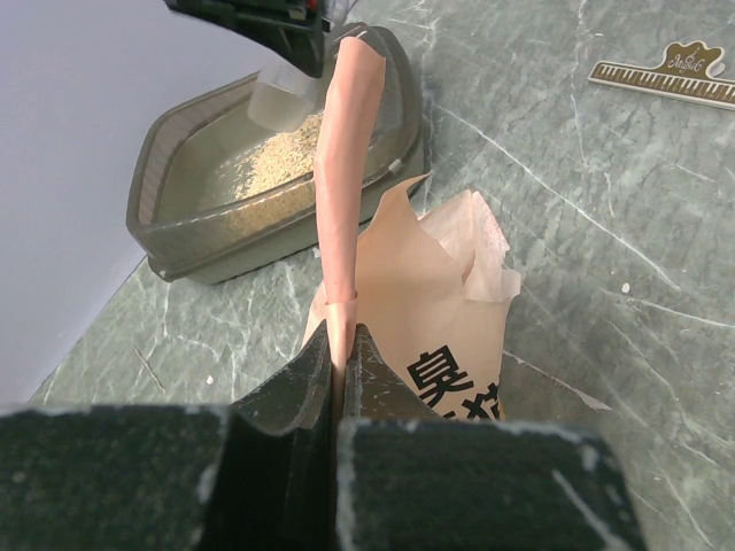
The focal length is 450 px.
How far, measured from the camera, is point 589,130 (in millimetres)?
404

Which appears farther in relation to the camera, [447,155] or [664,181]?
[447,155]

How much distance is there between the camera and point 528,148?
16.76 inches

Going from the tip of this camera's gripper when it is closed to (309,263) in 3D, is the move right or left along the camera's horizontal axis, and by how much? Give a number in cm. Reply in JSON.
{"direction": "left", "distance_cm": 5.5}

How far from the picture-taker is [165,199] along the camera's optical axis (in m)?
0.584

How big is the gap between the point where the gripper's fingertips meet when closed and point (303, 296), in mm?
326

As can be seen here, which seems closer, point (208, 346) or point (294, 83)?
point (294, 83)

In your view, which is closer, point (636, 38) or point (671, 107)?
point (671, 107)

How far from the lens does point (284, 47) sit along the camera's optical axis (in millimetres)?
336

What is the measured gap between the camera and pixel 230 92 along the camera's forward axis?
58.1 cm

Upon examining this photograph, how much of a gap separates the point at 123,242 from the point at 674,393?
0.673 meters

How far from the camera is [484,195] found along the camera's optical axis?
424mm

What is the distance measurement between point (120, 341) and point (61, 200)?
198 mm

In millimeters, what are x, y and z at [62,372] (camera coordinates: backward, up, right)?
(-615, -130, -420)

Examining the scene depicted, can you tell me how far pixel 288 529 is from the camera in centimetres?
6.2

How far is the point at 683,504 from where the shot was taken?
25.4 cm

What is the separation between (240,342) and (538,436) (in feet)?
1.558

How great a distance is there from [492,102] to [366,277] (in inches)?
15.45

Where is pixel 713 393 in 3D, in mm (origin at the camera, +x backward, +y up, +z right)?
(-271, -70, 212)

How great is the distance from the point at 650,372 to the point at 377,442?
323 mm

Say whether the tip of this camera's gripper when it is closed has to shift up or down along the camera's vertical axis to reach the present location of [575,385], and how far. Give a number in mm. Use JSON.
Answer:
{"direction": "down", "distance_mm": 56}

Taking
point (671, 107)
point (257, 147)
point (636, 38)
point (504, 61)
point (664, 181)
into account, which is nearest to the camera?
point (664, 181)

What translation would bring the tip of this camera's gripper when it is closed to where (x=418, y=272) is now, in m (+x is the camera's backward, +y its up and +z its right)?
(-0.020, 0.020, 0.026)

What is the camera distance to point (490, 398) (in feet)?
0.622

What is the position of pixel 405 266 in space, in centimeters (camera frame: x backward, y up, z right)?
(-16.7, 0.4, 1.5)

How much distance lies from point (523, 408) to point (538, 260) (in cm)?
12.1

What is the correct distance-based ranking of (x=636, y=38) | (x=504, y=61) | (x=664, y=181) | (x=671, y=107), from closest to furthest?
1. (x=664, y=181)
2. (x=671, y=107)
3. (x=636, y=38)
4. (x=504, y=61)
